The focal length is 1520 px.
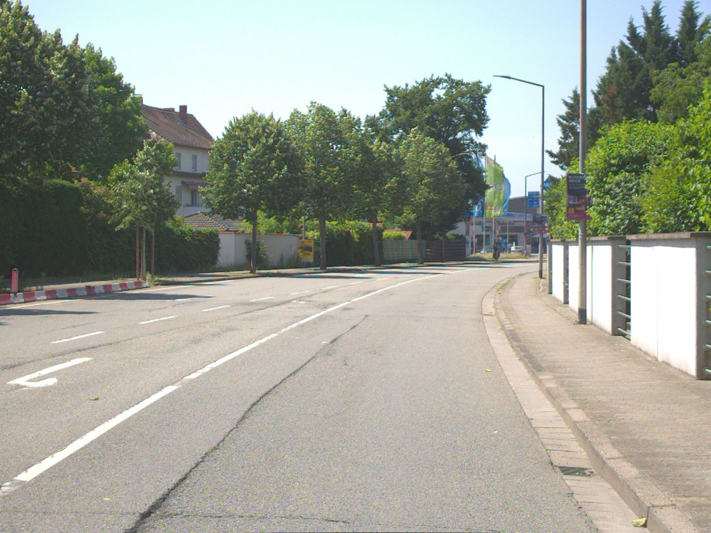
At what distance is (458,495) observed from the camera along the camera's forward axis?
9.74 m

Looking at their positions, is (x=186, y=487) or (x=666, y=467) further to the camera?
(x=666, y=467)

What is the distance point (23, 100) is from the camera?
44159 millimetres

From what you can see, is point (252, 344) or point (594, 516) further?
point (252, 344)

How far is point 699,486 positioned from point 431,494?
66.3 inches

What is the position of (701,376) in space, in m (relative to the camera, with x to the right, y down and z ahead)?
(3.78, 1.20, 16.65)

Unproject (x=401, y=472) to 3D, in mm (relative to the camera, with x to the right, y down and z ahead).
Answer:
(317, 1426, 10586)

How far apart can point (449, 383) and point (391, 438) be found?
4.81 m

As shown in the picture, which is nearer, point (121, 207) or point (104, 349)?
point (104, 349)

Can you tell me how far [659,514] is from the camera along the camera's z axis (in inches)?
345

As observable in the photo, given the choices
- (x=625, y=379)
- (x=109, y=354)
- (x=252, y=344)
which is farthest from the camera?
(x=252, y=344)

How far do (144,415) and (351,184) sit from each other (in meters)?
64.5

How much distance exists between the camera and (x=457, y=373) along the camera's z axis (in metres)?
18.4

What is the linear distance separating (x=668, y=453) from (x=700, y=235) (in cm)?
608

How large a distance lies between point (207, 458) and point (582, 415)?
3.95 metres

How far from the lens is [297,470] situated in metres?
10.5

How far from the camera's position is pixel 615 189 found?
84.4 feet

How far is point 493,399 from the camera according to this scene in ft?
50.9

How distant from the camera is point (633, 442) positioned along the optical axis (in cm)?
1161

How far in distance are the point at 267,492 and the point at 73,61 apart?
34695mm

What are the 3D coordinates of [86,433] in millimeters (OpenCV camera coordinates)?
(-2127, 1312, 12042)

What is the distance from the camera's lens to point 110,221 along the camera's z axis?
6123 cm

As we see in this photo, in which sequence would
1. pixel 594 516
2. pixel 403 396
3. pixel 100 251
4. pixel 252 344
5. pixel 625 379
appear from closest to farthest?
pixel 594 516 → pixel 403 396 → pixel 625 379 → pixel 252 344 → pixel 100 251
